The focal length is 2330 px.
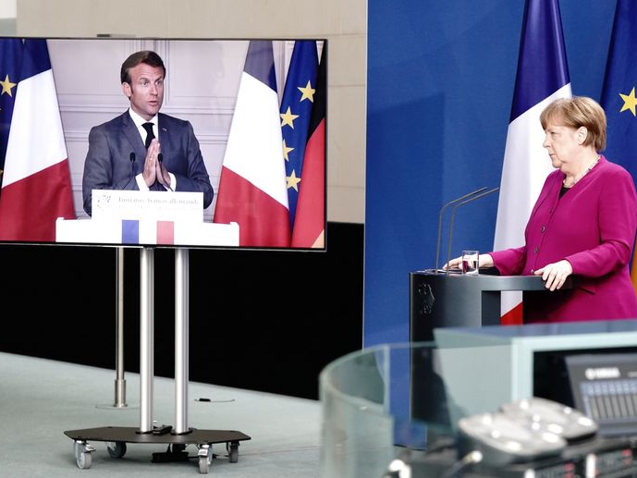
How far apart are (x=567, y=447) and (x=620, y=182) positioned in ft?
12.0

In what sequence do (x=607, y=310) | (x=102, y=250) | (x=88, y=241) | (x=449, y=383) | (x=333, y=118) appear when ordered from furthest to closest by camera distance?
(x=102, y=250), (x=333, y=118), (x=88, y=241), (x=607, y=310), (x=449, y=383)

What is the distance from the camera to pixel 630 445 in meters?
3.19

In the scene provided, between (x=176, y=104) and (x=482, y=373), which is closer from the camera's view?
(x=482, y=373)

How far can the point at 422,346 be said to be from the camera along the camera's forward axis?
3427 millimetres

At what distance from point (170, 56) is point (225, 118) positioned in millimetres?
327

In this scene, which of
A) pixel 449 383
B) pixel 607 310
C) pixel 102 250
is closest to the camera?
pixel 449 383

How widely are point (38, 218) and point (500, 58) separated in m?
2.30

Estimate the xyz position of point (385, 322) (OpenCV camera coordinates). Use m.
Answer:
(0.33, 0.41, 11.37)

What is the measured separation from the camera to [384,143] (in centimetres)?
1133

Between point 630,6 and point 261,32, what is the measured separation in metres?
4.55

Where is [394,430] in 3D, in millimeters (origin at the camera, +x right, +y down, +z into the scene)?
(111, 281, 3421)

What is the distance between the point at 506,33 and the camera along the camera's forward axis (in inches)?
406

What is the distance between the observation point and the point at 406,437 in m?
3.43

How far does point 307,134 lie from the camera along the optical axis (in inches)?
366

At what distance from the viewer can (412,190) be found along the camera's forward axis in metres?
11.1

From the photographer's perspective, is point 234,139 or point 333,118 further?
point 333,118

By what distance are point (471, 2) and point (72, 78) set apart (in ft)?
7.12

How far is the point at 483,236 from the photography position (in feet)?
34.2

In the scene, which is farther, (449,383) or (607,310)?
(607,310)

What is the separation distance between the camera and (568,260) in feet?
21.0

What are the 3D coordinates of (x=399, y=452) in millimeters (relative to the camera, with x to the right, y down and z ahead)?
(117, 306, 3349)

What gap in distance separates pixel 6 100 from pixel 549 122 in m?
3.26
